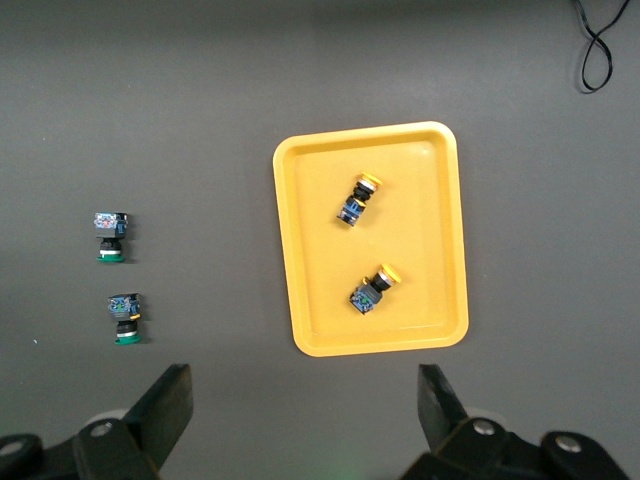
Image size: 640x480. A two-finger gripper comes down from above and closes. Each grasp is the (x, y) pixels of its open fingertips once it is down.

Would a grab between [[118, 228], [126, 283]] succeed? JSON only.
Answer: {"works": false, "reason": "finger_hits_object"}

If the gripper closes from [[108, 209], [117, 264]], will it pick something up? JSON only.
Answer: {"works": true}

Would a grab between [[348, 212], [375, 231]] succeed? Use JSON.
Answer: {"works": false, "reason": "finger_hits_object"}

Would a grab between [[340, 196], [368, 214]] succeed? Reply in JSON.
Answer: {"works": true}

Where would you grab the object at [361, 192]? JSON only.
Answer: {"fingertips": [[343, 191], [372, 207]]}

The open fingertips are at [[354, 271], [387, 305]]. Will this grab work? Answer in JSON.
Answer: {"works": true}

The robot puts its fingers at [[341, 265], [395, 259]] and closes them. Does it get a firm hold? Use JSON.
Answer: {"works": false, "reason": "slips"}

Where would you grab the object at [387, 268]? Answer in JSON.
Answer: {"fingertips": [[360, 273], [386, 298]]}

